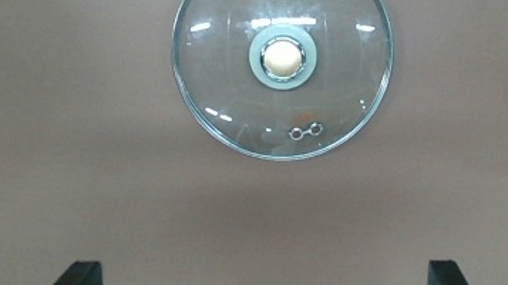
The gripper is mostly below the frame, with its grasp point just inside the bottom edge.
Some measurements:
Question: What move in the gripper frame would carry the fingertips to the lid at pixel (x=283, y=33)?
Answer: left by 0.9 centimetres, then up by 5.9 centimetres, then forward by 40.5 centimetres

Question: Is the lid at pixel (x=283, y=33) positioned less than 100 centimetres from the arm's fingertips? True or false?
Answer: true

